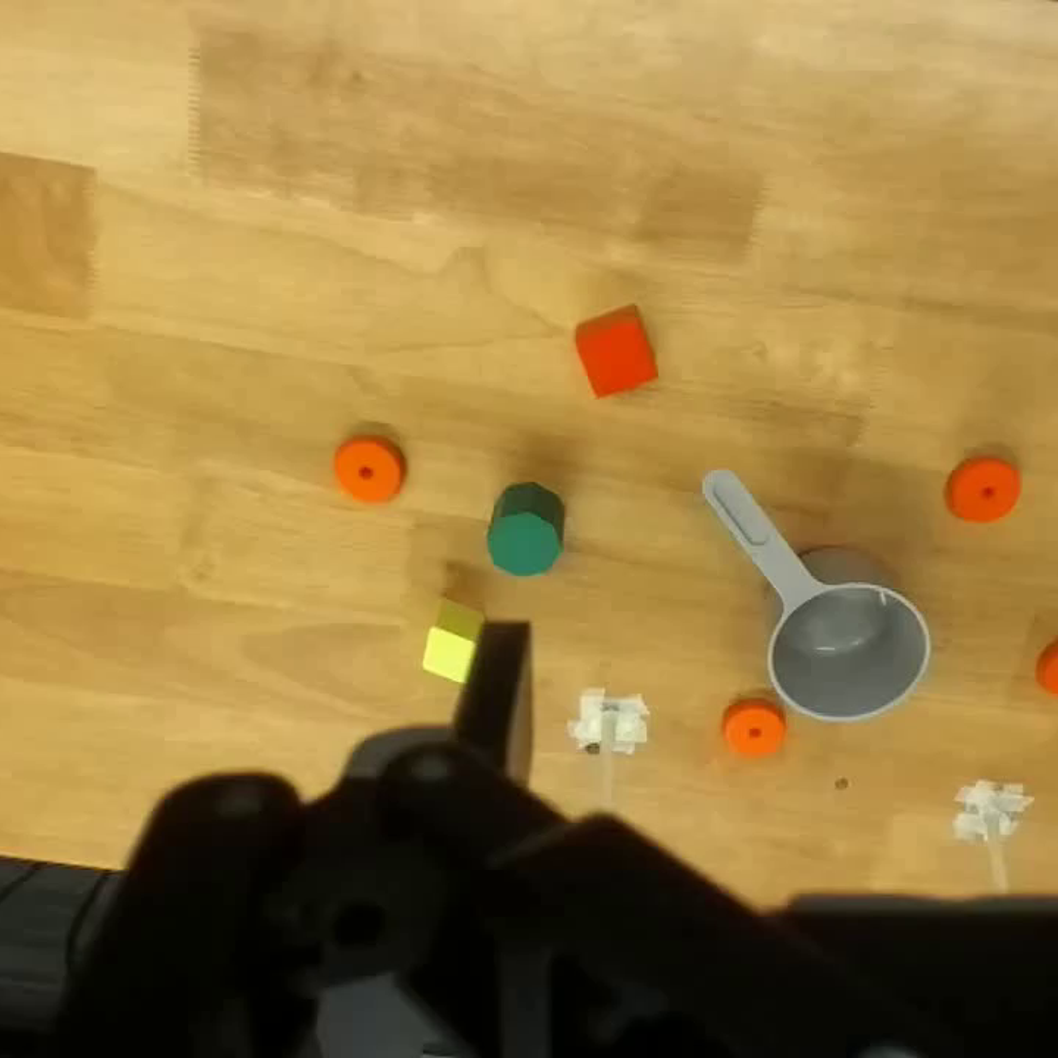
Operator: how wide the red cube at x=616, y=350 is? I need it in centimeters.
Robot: 3.6 centimeters
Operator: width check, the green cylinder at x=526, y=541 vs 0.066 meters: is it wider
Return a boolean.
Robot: false
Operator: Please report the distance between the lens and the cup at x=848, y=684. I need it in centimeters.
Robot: 61.9 centimeters
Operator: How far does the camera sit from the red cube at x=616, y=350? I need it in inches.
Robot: 20.6 inches
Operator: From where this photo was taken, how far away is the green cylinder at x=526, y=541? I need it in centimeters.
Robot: 54.7 centimeters
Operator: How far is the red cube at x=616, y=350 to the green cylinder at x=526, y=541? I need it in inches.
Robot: 4.2 inches
